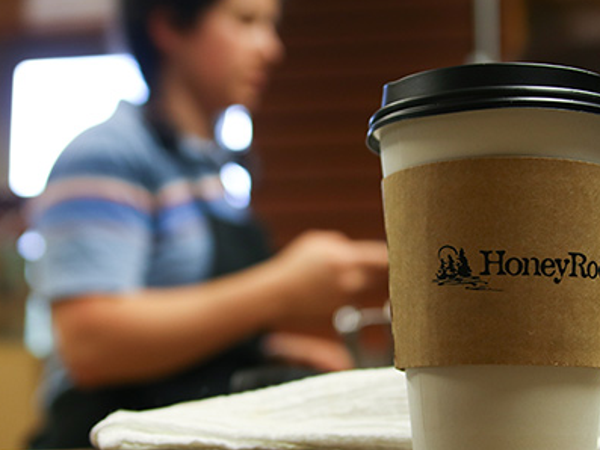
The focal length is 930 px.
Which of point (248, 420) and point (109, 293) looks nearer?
point (248, 420)

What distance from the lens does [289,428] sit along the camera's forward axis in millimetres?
460

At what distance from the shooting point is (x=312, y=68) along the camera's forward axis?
9.20 ft

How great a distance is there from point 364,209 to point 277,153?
1.07 ft

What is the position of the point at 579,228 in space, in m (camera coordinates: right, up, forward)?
(0.12, 0.00, 0.39)

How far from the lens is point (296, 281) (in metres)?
1.30

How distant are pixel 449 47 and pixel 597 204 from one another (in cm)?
240

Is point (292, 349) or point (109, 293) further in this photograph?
point (292, 349)

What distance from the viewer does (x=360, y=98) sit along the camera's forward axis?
9.07 ft

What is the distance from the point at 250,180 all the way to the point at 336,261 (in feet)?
4.74

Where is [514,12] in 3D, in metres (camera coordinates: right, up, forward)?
(0.67, 0.66, 2.87)

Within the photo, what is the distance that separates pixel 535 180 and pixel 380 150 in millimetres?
96

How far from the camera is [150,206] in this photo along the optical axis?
133cm

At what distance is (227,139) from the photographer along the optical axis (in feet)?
9.22

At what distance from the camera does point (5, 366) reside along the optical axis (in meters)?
2.52

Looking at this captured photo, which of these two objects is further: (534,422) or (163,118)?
(163,118)

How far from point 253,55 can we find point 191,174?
24 centimetres

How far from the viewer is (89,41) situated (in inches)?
148

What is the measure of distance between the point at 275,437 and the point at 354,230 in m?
2.23

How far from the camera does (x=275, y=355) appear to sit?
1.44m

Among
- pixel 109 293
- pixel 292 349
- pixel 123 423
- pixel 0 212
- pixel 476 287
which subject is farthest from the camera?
pixel 0 212

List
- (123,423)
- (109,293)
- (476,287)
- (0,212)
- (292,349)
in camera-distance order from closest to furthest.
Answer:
(476,287)
(123,423)
(109,293)
(292,349)
(0,212)

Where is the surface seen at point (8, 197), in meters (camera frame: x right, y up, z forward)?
(-1.03, 0.10, 3.30)
